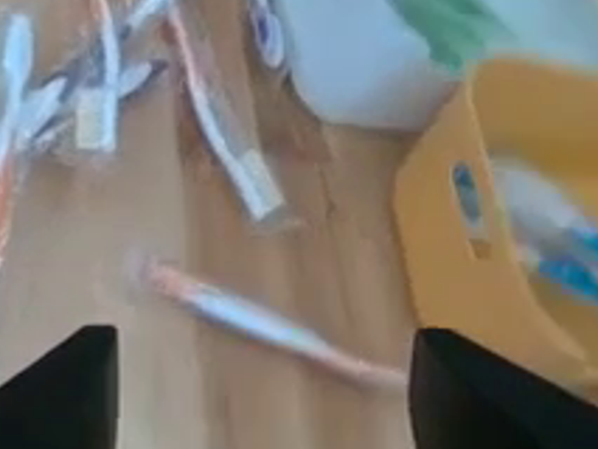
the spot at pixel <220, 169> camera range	0.411 meters
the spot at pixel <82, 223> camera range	0.364 meters
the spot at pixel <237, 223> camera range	0.403 meters
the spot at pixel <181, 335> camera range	0.364 meters
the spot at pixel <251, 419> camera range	0.365 meters
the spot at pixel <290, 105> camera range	0.451 meters
